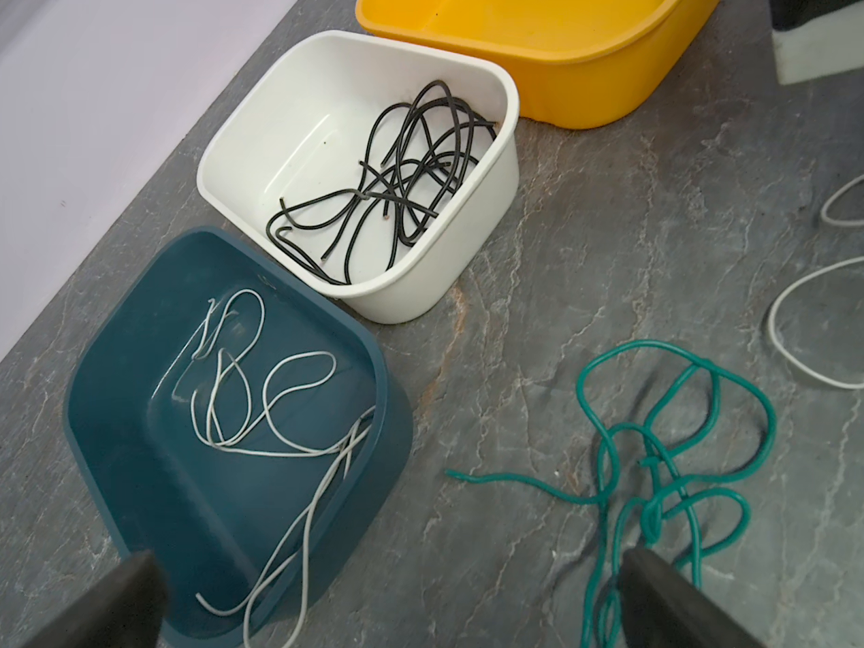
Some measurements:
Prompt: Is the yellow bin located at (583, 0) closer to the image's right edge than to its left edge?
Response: yes

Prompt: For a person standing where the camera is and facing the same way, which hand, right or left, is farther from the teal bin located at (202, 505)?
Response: right

